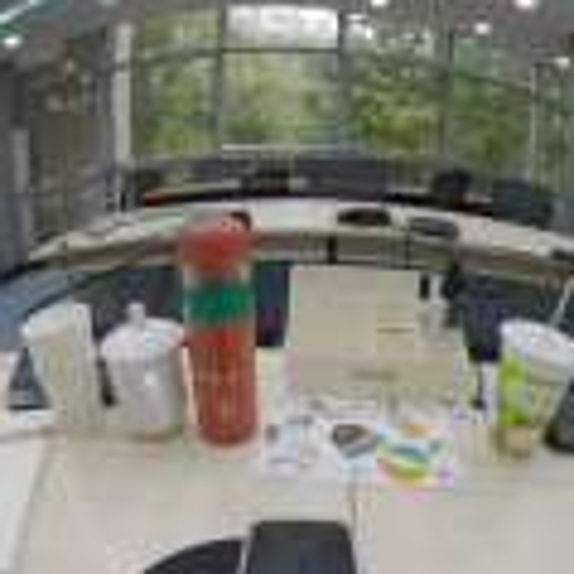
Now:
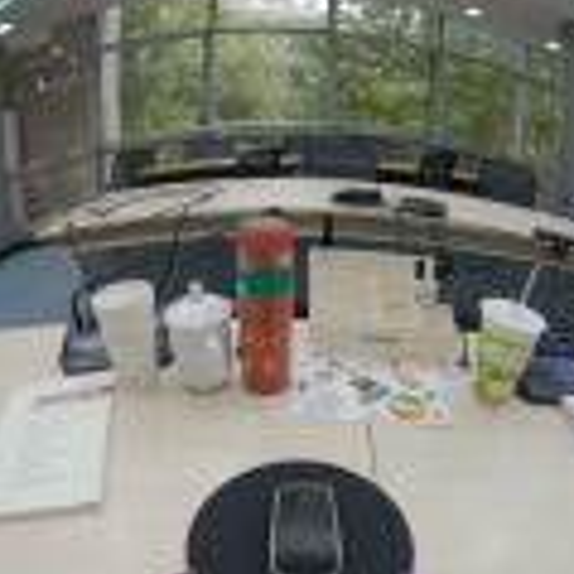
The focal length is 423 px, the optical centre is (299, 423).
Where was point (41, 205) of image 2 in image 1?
[51, 225]
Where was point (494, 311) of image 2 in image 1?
[517, 337]
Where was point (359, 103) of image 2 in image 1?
[373, 129]
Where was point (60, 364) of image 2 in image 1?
[7, 398]
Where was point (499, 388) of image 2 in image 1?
[523, 437]
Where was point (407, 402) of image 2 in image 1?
[405, 457]
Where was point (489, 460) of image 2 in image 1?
[509, 535]
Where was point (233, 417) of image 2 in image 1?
[182, 473]
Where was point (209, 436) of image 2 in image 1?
[147, 498]
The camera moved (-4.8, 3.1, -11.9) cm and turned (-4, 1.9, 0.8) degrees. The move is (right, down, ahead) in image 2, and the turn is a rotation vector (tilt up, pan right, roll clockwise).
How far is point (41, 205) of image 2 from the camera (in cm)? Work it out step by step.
Same point in image 1: (51, 225)
Lens distortion: too large to triangulate
Estimated depth ≈ 403.0 cm
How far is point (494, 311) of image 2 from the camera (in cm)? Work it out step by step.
Same point in image 1: (517, 337)
Lens distortion: too large to triangulate
Estimated depth ≈ 48.2 cm
